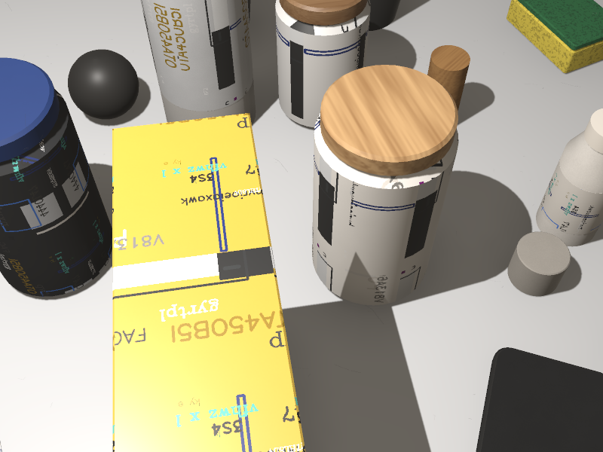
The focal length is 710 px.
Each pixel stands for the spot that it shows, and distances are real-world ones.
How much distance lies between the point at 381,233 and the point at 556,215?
0.161 meters

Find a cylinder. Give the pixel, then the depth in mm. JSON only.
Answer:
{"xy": [538, 264], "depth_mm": 475}

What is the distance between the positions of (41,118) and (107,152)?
189mm

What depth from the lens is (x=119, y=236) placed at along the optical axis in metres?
0.272

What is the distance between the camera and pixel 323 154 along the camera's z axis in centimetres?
39.6

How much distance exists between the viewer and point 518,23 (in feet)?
2.166

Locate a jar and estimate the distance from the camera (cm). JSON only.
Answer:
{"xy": [380, 181], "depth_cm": 38.2}

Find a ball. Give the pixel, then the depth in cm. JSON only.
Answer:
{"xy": [103, 84], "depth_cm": 55.6}

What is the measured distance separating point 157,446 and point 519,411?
282 mm

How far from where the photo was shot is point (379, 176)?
1.253 feet

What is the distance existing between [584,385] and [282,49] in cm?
32.0

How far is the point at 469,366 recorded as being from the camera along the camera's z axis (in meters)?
0.462

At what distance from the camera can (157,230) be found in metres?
0.274

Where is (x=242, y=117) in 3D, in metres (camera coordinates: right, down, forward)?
(-0.026, -0.048, 0.311)

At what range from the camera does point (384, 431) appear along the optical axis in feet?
1.432

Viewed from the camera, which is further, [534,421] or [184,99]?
[184,99]

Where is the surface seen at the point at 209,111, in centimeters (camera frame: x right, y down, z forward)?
(-7.2, -8.9, 54.8)

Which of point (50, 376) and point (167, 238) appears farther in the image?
point (50, 376)

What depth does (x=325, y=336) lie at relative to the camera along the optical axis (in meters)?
0.476

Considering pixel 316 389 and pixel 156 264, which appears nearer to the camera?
pixel 156 264
